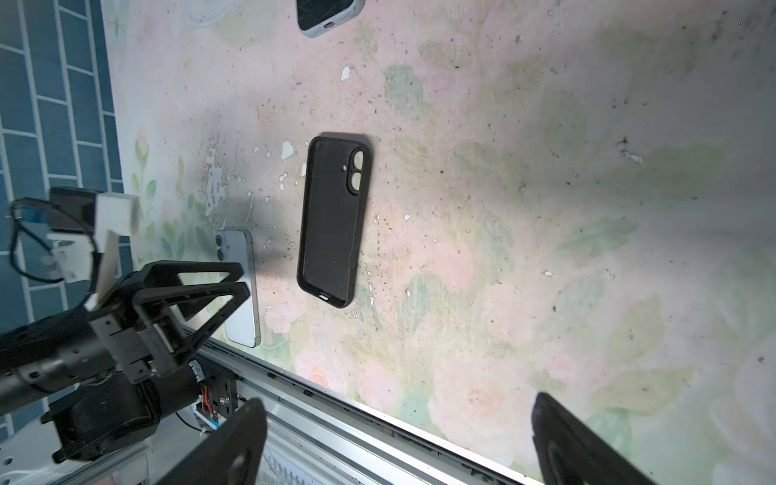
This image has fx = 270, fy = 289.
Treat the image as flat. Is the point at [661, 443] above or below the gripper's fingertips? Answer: Below.
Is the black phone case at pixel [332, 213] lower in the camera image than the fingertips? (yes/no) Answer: No.
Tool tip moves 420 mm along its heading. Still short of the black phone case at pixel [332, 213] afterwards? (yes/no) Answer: No.
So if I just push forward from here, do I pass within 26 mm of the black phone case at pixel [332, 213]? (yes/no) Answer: No.
